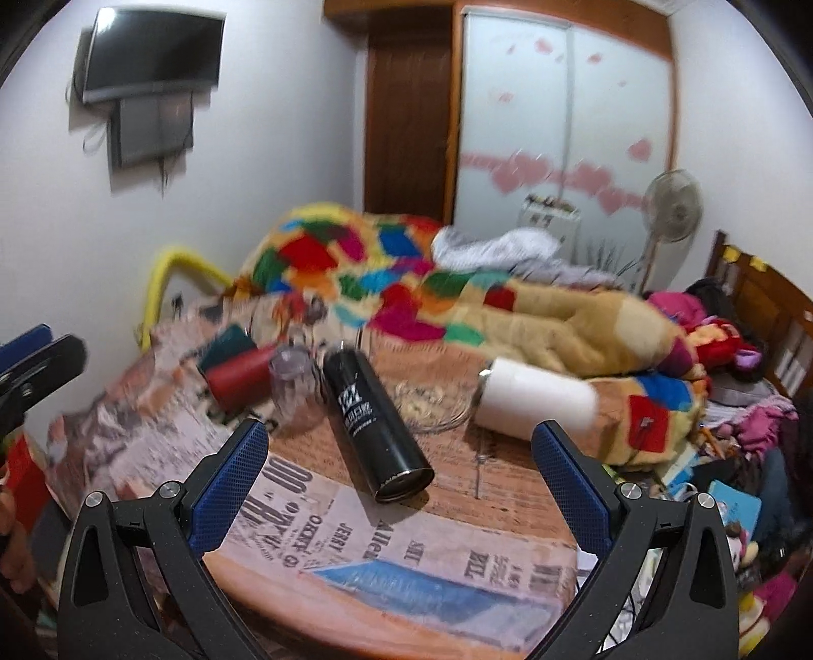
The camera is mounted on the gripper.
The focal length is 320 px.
Query: Is the black flask more than 24 millimetres in width? (Y/N)
Result: Y
Query: How far back from the lens is the black flask? No need to be exact. Don't use digits.
Result: two hundred sixty-two millimetres
